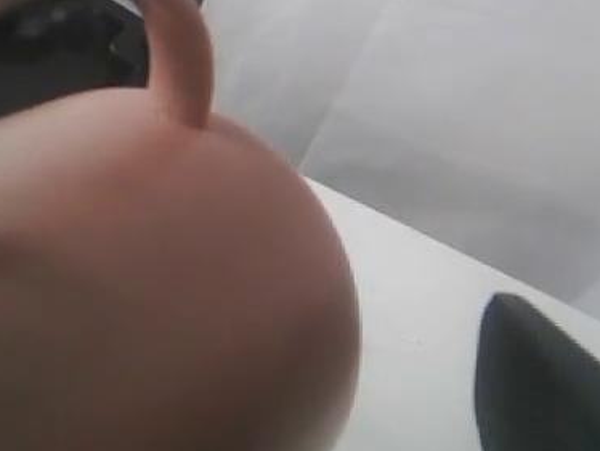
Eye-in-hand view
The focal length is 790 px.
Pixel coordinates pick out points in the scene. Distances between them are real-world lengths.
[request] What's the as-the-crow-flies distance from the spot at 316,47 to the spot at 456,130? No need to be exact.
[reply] 12 cm.
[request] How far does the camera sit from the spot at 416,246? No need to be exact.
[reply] 49 cm.
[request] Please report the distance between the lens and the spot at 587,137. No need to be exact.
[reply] 54 cm.
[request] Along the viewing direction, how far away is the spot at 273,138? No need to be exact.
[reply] 62 cm.
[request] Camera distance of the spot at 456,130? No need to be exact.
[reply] 56 cm.
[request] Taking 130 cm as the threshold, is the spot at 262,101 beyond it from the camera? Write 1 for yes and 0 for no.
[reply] 0
